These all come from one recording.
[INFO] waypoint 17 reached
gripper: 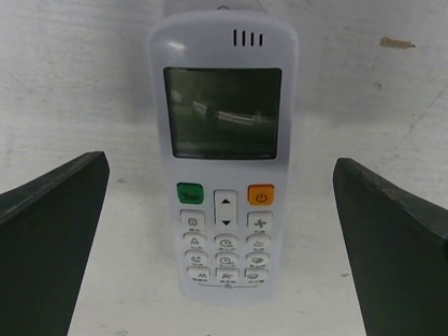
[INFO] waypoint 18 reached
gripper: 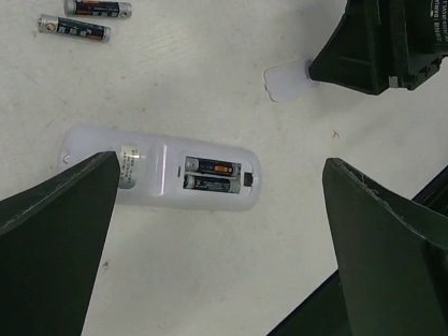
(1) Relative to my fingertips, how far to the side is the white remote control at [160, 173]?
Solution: 0.041 m left
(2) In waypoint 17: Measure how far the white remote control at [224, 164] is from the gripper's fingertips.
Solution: about 0.002 m
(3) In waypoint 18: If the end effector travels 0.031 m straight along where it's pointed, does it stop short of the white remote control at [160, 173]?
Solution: yes
